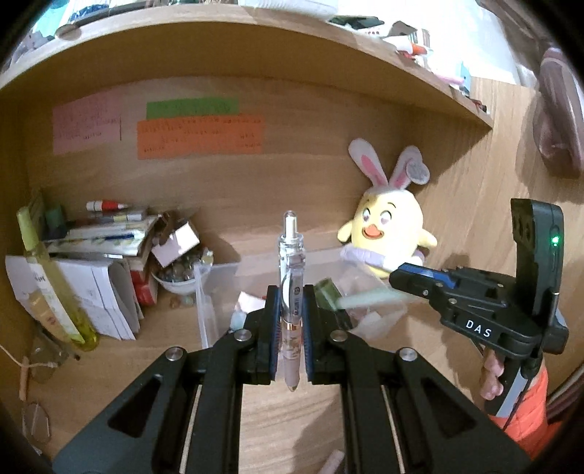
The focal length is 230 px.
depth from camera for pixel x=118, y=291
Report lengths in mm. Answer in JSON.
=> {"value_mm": 212}
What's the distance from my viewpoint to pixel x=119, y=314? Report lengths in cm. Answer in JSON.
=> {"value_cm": 21.1}
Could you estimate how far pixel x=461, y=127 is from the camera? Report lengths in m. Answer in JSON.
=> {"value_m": 0.291}
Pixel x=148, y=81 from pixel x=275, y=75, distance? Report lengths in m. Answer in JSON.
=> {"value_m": 0.195}
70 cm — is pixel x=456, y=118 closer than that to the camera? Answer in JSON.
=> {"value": true}
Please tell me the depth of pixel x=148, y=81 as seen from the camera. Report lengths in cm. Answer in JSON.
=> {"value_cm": 22.4}
